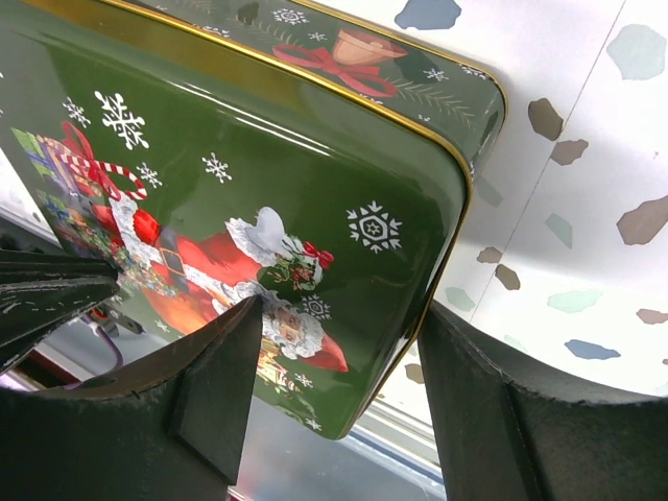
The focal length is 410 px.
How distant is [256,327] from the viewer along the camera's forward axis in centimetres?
13.8

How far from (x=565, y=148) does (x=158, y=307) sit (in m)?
0.179

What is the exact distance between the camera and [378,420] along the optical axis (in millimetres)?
296

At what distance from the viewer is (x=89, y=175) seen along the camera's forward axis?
0.457 feet

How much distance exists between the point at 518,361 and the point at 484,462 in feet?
0.071

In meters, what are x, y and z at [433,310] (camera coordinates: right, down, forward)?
(0.028, 0.017, 0.127)

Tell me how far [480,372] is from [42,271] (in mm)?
170

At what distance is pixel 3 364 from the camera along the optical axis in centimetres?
17.0

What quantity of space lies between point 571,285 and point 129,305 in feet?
0.669

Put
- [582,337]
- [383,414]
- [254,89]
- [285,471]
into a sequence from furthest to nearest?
[285,471]
[383,414]
[582,337]
[254,89]

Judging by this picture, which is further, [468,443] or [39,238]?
[39,238]

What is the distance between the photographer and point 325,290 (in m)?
0.121

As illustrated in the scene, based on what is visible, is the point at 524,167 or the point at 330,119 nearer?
the point at 330,119

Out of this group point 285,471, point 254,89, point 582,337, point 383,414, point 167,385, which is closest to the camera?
point 167,385

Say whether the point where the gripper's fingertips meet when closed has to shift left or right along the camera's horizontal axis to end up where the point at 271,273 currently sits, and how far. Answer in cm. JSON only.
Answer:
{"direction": "left", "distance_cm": 2.1}

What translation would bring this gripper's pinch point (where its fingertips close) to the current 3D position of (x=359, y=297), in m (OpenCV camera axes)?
(0.006, -0.006, -0.033)

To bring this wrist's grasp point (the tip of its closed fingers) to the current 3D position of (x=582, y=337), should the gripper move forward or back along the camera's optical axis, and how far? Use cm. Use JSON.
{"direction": "forward", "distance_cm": 1.9}

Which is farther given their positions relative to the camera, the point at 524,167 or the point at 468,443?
the point at 524,167

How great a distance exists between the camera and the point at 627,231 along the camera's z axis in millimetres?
133

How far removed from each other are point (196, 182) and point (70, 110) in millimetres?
44

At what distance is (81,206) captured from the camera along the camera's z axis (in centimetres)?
15.9

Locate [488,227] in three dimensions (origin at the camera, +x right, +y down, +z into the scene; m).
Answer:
(0.056, -0.011, 0.156)

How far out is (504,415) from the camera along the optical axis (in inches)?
2.74

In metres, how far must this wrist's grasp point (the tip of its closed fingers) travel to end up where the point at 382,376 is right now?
0.031

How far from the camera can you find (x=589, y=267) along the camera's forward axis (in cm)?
14.7

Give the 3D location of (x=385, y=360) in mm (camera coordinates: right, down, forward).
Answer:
(14, 34, 136)

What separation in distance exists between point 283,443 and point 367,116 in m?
0.393
